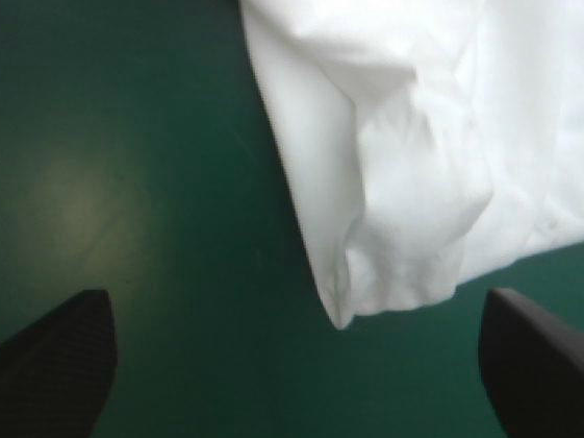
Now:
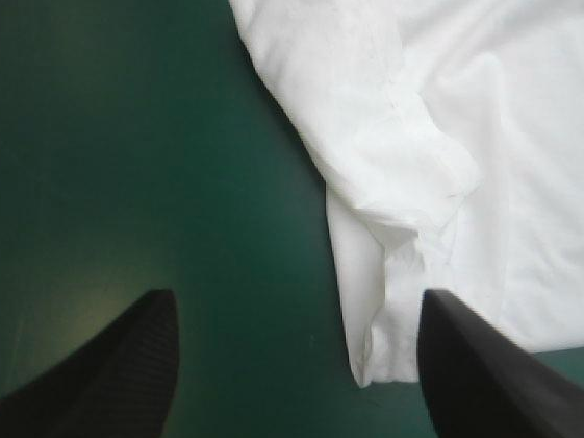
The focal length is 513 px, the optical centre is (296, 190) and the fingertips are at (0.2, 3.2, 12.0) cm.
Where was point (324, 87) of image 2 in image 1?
out of view
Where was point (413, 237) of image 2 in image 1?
[408, 81]
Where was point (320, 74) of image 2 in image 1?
out of view
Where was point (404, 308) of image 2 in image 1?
[399, 218]
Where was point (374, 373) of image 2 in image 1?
[356, 308]
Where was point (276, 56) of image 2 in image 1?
out of view
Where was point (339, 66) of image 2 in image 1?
out of view
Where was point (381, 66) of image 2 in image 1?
out of view
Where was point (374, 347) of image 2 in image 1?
[354, 280]
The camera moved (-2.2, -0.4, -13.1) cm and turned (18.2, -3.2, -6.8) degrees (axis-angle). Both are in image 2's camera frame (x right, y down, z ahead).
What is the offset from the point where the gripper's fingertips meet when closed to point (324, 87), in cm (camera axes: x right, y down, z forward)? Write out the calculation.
In image 1: out of view, so can't triangulate
Estimated depth ≈ 31.4 cm
Right of the camera = (x - centre x) * depth / focal length = (324 - 296) * 31.4 / 513 = 1.7 cm
Down from the camera = (y - centre y) * depth / focal length = (87 - 190) * 31.4 / 513 = -6.3 cm
From the fingertips = (right, down, depth) - fingertips = (1.7, -6.3, 31.4) - (0.2, 3.2, 12.0) = (1.5, -9.5, 19.4) cm
If I closed now, would that point be between the fingertips? no
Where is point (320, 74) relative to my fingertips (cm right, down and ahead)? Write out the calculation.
In image 1: out of view, so can't triangulate
Estimated depth ≈ 31.5 cm
Right of the camera = (x - centre x) * depth / focal length = (320 - 296) * 31.5 / 513 = 1.5 cm
Down from the camera = (y - centre y) * depth / focal length = (74 - 190) * 31.5 / 513 = -7.1 cm
From the fingertips = (right, down, depth) - fingertips = (1.5, -7.1, 31.5) - (0.2, 3.2, 12.0) = (1.3, -10.3, 19.5) cm
If I closed now, would that point be between the fingertips? no
